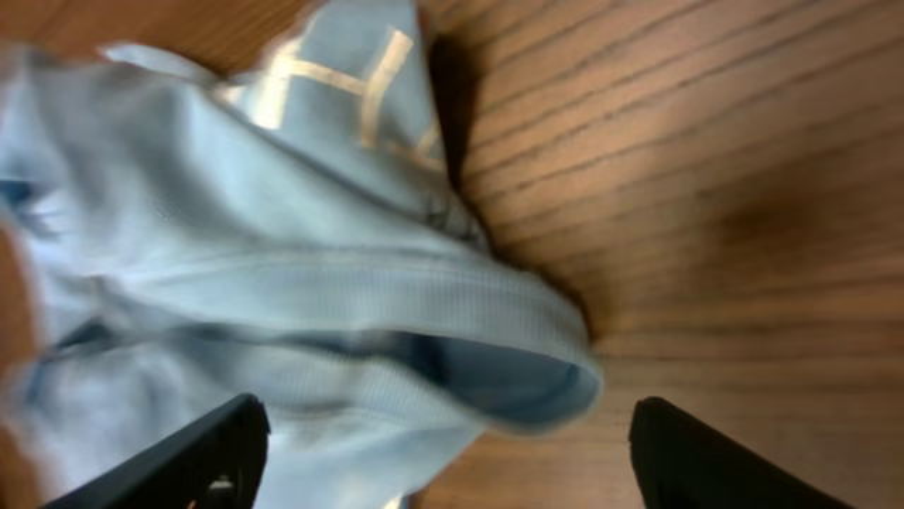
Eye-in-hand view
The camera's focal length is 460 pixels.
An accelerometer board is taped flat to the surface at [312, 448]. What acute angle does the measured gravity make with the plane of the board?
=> 46 degrees
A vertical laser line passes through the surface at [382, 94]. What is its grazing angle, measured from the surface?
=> 35 degrees
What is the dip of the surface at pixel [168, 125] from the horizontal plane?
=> 28 degrees
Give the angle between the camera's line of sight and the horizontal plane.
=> 62 degrees
